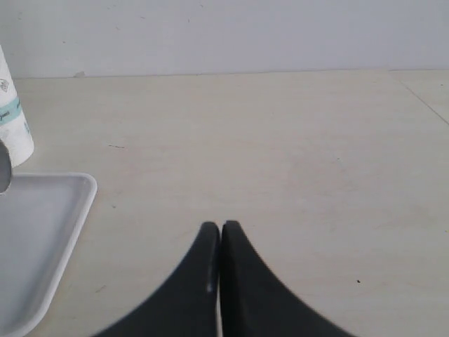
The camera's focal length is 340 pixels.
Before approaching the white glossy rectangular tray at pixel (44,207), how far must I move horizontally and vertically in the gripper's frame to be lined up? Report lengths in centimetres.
left 18.2 centimeters / down 10.6 centimeters
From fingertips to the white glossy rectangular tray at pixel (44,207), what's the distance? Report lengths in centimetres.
about 30.5 centimeters
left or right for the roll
left
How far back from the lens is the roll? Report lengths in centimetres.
about 41.4 centimeters
